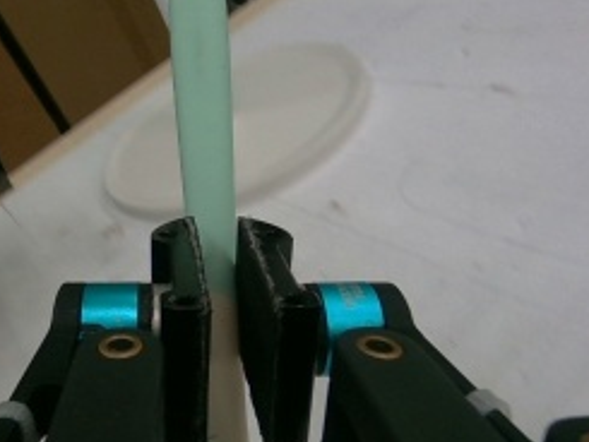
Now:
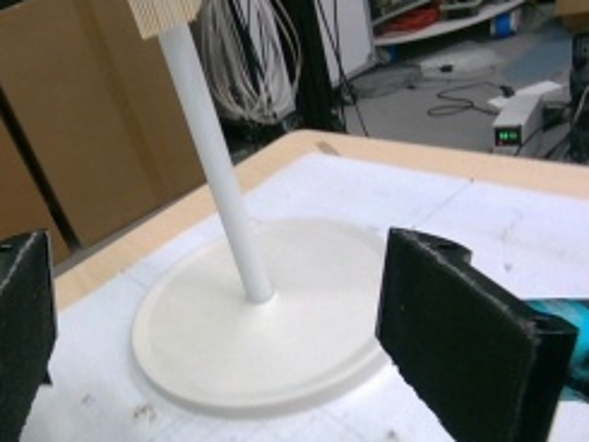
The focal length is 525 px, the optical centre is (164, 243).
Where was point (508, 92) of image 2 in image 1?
out of view
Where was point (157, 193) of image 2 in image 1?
hidden
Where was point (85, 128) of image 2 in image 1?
[83, 37]
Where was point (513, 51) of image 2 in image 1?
out of view
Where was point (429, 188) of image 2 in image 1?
[399, 1]
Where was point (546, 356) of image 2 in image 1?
on the gripper
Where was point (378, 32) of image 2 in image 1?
out of view
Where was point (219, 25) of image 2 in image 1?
out of view
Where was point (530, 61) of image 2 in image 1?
out of view
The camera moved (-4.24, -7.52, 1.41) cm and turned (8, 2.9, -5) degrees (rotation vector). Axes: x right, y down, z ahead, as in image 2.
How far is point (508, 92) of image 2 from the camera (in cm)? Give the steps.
Match in image 1: out of view, so can't triangulate
Depth by eye ~ 190.3 cm
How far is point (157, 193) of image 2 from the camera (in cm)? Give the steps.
Match in image 1: hidden, so can't triangulate
Depth by eye ~ 217.1 cm
